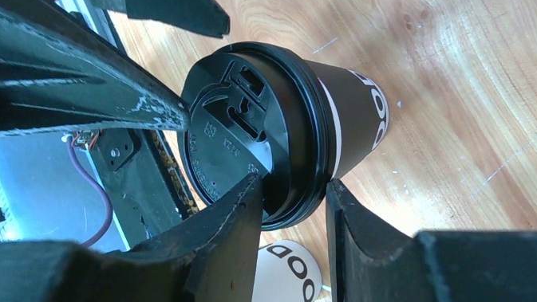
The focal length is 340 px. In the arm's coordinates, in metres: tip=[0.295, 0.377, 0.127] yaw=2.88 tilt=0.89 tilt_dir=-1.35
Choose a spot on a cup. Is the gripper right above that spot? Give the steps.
Cup: pixel (289, 122)
Spot straight below the gripper: (294, 182)
Gap right in the image ~ 0.006 m
Gap up in the image ~ 0.027 m
Image right, in the arm's axes = (cos(yaw), sin(yaw)) = (cos(2.88), sin(2.88)) = (-0.966, 0.259)
Image up, in the arm's axes = (-sin(yaw), cos(yaw)) = (-0.259, -0.966)
Move = gap right * image right + gap up * image up = 0.006 * (-0.966, 0.259) + 0.027 * (-0.259, -0.966) = (-0.013, -0.025) m
New position = tip + move = (0.295, 0.377) + (-0.013, -0.025) = (0.282, 0.352) m
Length of the move = sqrt((-0.013)**2 + (-0.025)**2) = 0.028 m
Lined up (within 0.02 m)? 0.028 >= 0.02, so no
